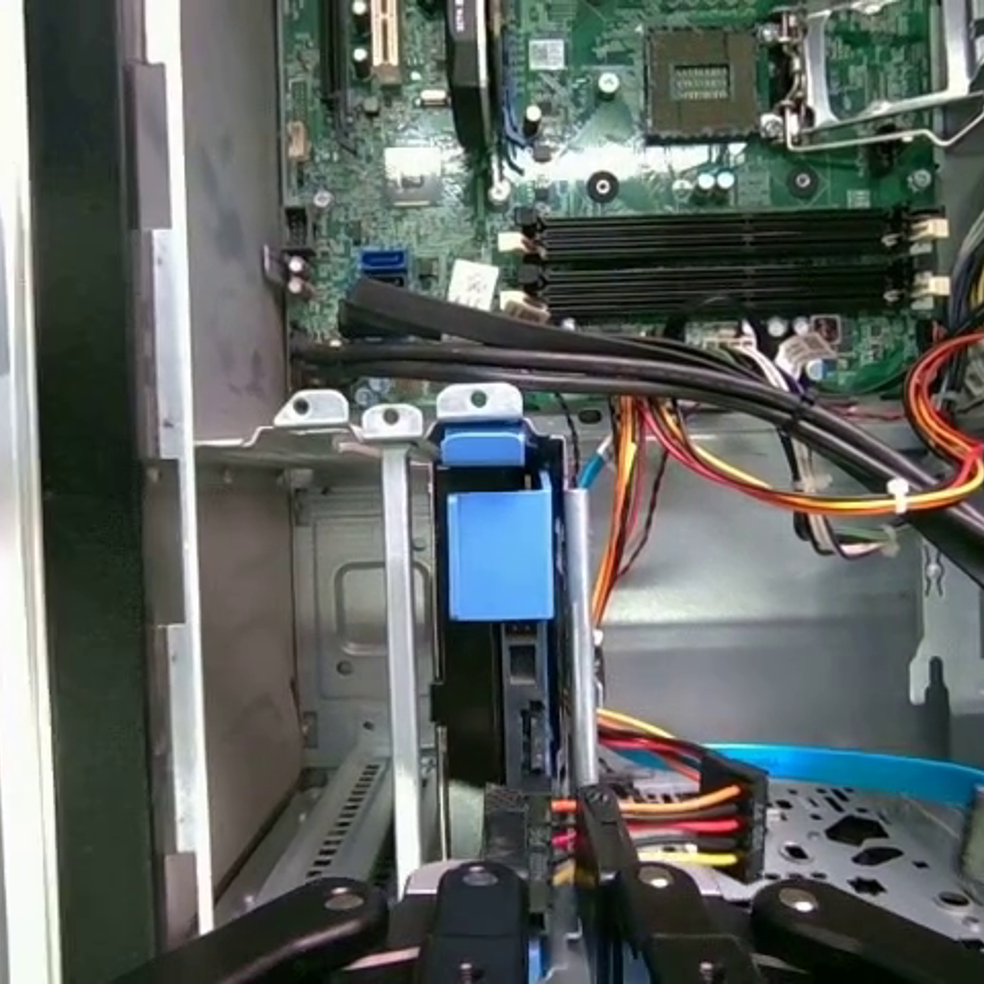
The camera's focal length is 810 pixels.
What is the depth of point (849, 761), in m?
0.198
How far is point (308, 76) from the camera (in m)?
0.304
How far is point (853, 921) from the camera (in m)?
0.099
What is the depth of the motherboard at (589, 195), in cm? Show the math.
Actual size: about 24.4 cm
Edges: (285, 195), (935, 195)
Size in the image = 935 - 285 = 650 px
Distance = focal length * actual size / size in the image = 810 * 24.4 / 650 = 30.4 cm
